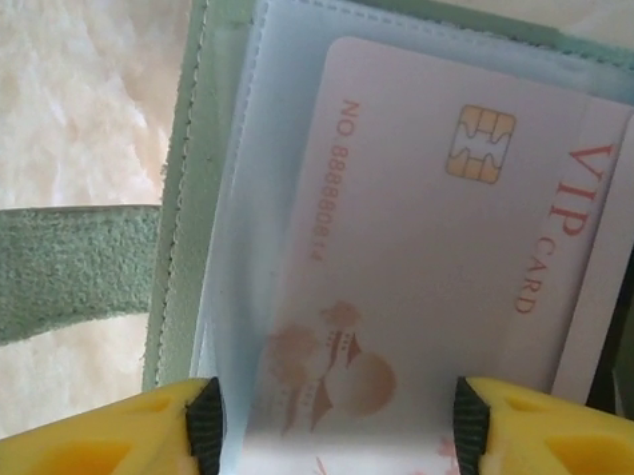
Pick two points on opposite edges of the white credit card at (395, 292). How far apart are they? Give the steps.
Real size ≈ 4.9 cm
Edge pixels: (281, 265), (566, 333)
Size in pixels = sqrt((566 - 281)^2 + (333 - 265)^2) = 293 px
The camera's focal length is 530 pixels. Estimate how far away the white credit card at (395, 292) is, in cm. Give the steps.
Depth = focal length * real size / size in pixels = 530 * 4.9 / 293 = 8.9 cm
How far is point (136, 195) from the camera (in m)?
0.20
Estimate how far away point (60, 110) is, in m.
0.24
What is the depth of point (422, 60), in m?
0.08
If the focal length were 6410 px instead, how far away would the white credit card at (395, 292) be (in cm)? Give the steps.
Depth = focal length * real size / size in pixels = 6410 * 4.9 / 293 = 107.2 cm
